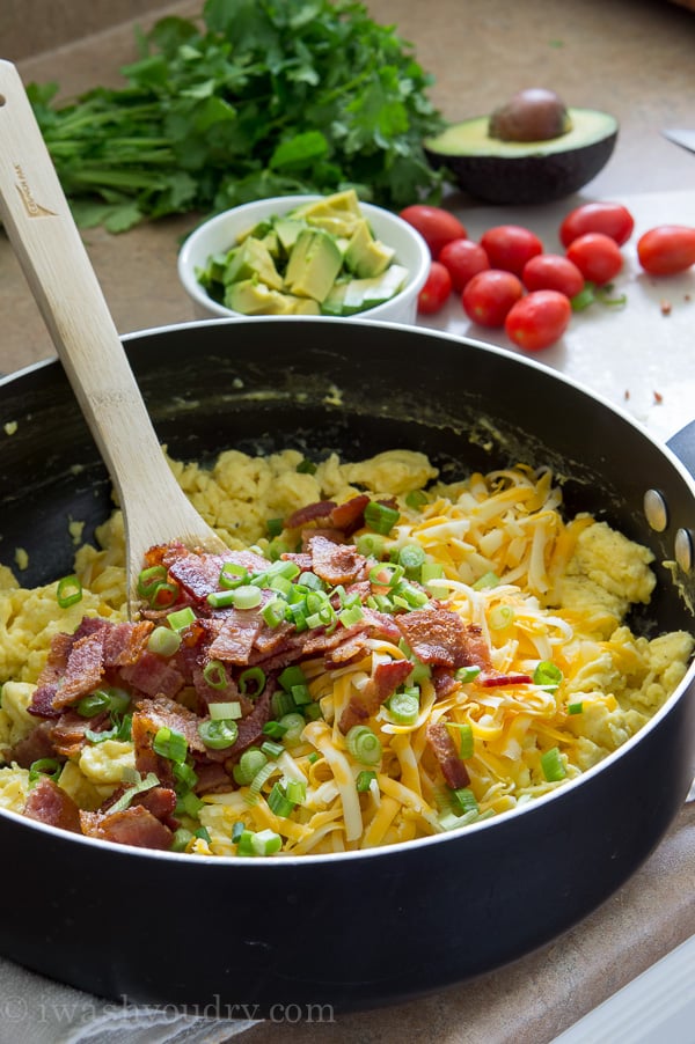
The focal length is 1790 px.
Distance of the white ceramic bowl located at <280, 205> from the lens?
33 inches

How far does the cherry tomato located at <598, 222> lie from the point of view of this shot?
34 inches

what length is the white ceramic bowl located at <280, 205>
4 inches

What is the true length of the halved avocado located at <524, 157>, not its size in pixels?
4 inches

